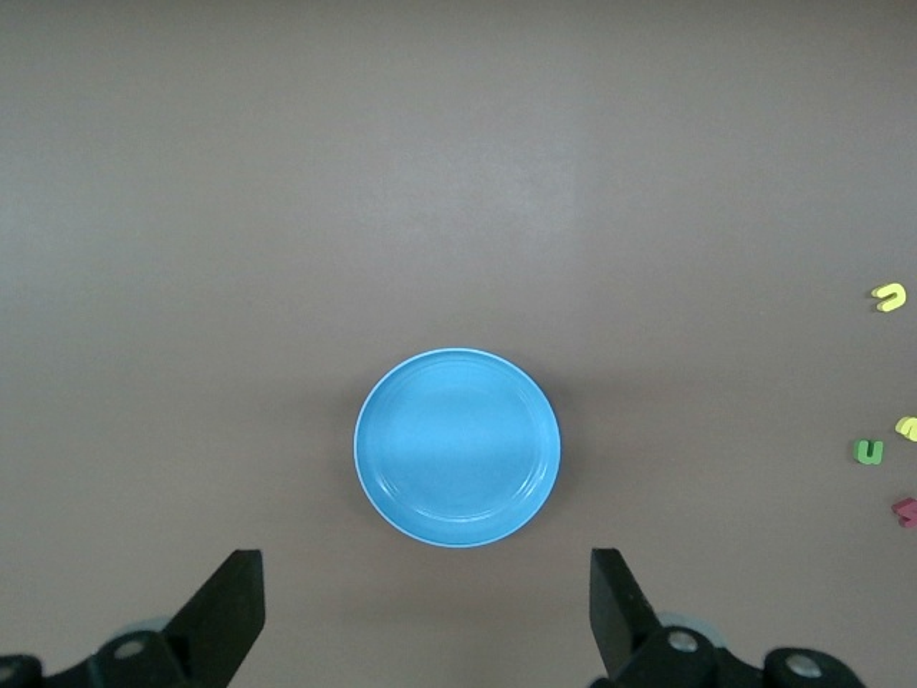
The estimated width of the blue plate is 0.197 m.
